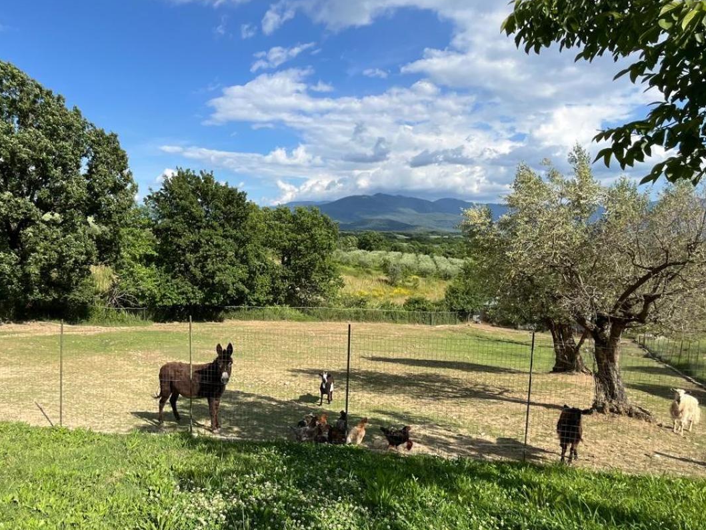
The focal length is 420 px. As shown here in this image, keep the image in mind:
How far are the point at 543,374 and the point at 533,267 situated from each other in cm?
903

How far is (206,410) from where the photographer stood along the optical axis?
31.0 feet

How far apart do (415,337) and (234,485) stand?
22.1 m

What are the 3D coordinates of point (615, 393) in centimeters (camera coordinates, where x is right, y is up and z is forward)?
(618, -317, 1133)

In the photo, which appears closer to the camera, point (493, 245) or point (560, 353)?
point (493, 245)

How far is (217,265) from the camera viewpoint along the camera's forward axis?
30241 millimetres

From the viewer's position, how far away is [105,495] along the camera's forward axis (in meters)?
3.56

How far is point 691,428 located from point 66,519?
12043mm

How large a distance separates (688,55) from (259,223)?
119 feet

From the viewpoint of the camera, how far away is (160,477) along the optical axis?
4.08 metres

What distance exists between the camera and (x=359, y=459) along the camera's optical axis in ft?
18.3

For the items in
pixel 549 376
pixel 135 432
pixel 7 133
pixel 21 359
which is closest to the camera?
pixel 135 432

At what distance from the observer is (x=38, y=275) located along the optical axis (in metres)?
21.3

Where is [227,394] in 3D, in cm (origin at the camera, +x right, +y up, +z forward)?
(-344, -349, 1083)

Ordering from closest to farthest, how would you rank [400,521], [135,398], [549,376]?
[400,521]
[135,398]
[549,376]

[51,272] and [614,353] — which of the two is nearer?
[614,353]

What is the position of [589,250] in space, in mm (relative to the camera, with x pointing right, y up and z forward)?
(5311, 304, 10854)

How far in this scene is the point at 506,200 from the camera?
15003 mm

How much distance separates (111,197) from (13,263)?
7003 mm

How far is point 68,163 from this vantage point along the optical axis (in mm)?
23303

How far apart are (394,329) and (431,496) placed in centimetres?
2411

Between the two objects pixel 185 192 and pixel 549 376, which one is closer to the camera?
pixel 549 376

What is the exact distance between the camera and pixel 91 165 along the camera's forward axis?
24906mm
